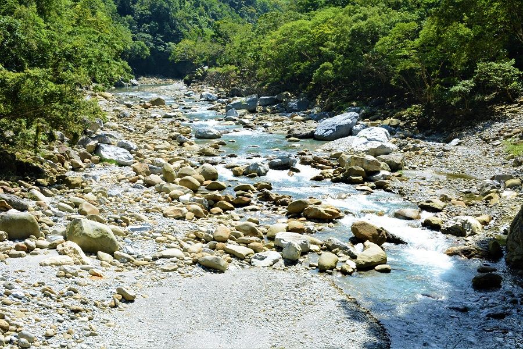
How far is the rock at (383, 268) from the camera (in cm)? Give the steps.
Edges: (374, 268), (391, 268)
Actual span ≈ 37.2 cm
Span in the image = 391 − 374 = 17 px
Focal length ≈ 500 px
Depth = focal length × actual span / span in the image = 500 × 37.2 / 17 = 1094.1 cm
